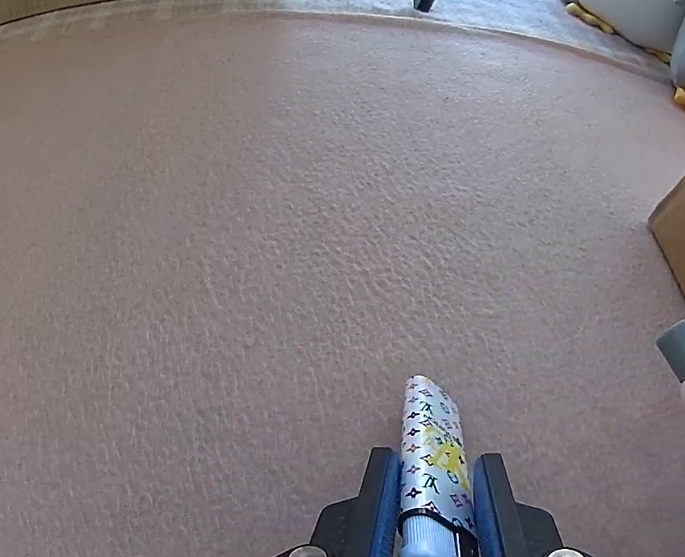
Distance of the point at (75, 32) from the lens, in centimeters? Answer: 28.1 centimeters
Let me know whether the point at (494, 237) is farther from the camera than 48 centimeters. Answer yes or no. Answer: no
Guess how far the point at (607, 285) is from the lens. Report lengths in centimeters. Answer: 21.3 centimeters
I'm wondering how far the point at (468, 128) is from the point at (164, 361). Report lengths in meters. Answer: 0.198 meters
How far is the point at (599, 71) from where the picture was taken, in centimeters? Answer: 34.8 centimeters
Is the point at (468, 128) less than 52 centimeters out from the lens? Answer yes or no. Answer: yes
